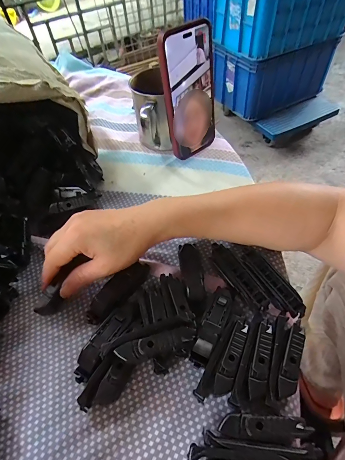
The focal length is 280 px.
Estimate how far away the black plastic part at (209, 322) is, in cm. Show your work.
Opposite edges: (226, 287), (198, 366)
Real size parallel to the image plane ≈ 7.7 cm
Size in pixels = sqrt((226 - 198)^2 + (366 - 287)^2) = 84 px
Distance from the camera = focal length * real size / size in pixels = 280 * 7.7 / 84 = 25.7 cm
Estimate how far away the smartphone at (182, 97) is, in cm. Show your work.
Opposite edges: (183, 24), (190, 156)
Real size parallel to the image plane ≈ 17.5 cm
Size in pixels = sqrt((190 - 183)^2 + (156 - 24)^2) = 132 px
Distance from the camera = focal length * real size / size in pixels = 280 * 17.5 / 132 = 37.1 cm
